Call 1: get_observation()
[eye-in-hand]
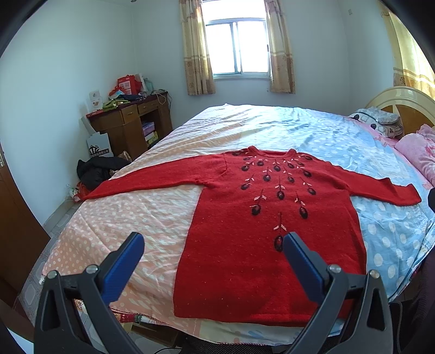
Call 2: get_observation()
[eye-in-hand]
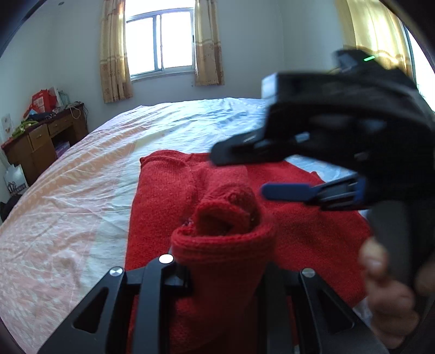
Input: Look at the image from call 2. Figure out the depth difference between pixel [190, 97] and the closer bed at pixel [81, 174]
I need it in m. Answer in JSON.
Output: {"estimate_m": 1.57}
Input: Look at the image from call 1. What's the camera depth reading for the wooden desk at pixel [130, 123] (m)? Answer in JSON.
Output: {"estimate_m": 1.56}
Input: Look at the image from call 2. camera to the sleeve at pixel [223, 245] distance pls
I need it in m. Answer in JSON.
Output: {"estimate_m": 0.06}
